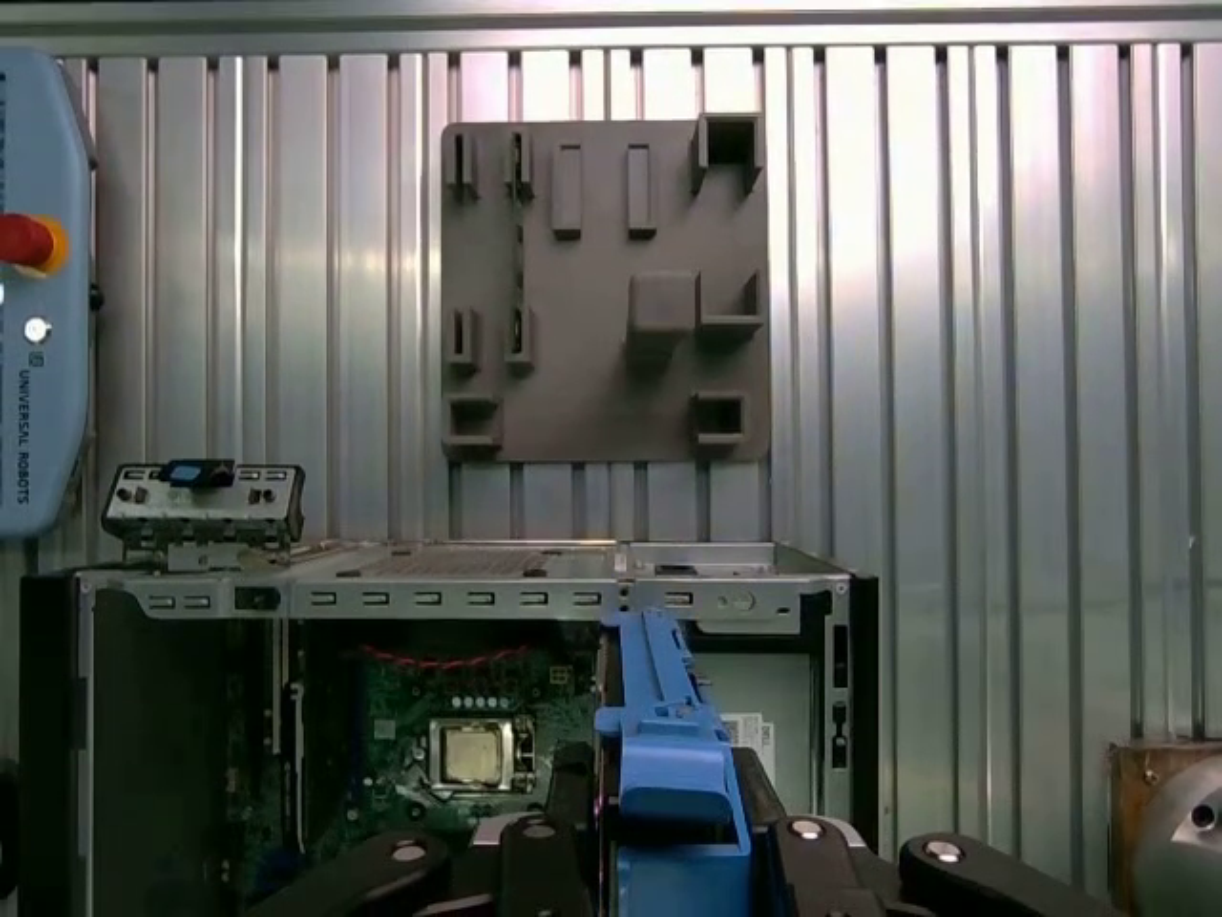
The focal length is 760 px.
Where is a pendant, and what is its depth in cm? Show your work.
Location: (39, 287)
Opposite edges: (46, 56), (46, 530)
Size in pixels = 530 − 56 = 474 px
Actual size ≈ 28.4 cm
Distance = focal length × actual size ÷ size in pixels = 760 × 28.4 ÷ 474 = 45.5 cm
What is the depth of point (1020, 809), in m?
0.483
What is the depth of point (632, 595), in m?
0.311
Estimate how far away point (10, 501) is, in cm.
44.5
